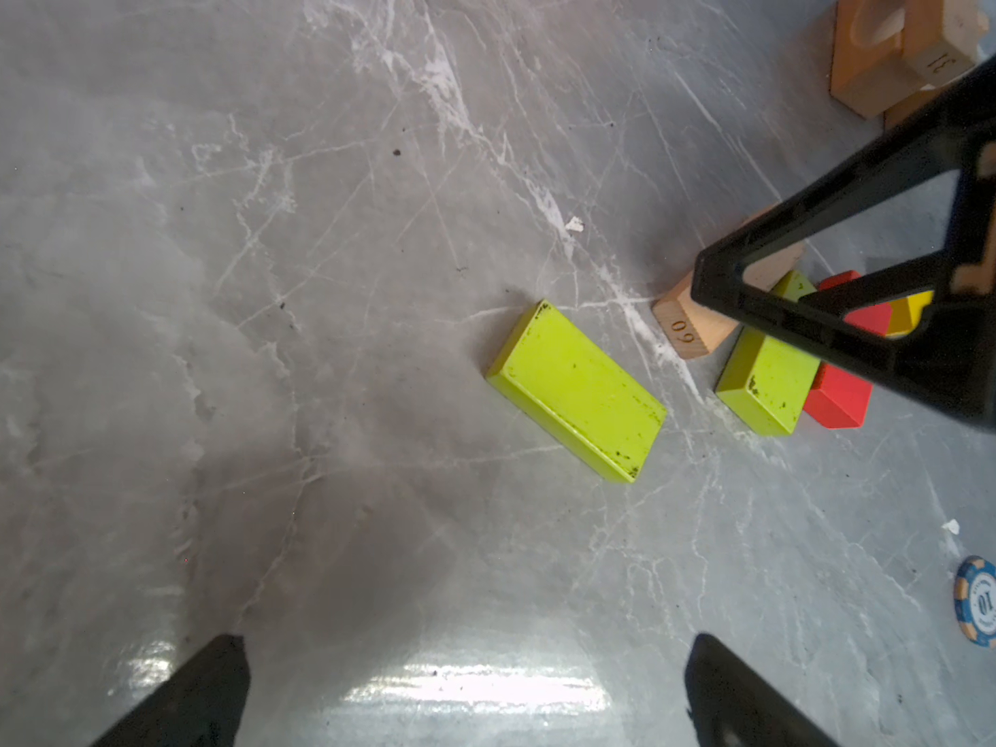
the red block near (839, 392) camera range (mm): 195
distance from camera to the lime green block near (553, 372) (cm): 15.2
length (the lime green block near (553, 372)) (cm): 6.2
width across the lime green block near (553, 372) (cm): 3.3
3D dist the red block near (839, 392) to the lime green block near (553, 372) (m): 0.137
